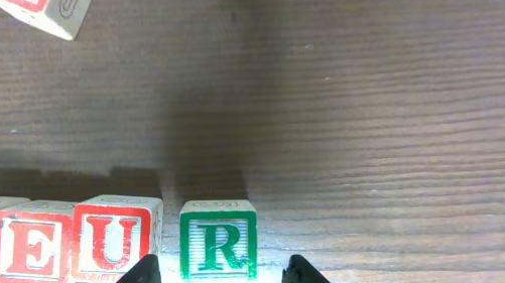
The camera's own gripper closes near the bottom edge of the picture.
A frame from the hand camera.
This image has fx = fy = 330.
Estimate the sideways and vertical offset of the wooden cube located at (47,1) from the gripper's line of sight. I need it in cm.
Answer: Translate 6.4 cm to the left and 7.2 cm up.
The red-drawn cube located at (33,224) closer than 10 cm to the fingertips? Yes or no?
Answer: yes
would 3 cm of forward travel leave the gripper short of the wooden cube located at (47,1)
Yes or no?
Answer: yes
